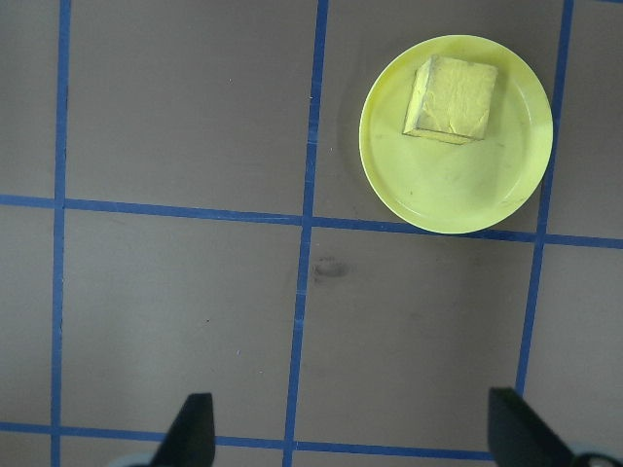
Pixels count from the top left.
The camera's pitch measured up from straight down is 7°.
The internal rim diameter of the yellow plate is 17.5 cm.
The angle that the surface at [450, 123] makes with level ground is 1°.
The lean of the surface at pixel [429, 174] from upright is 88°.
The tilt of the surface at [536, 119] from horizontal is 36°.
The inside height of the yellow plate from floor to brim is 1.8 cm.
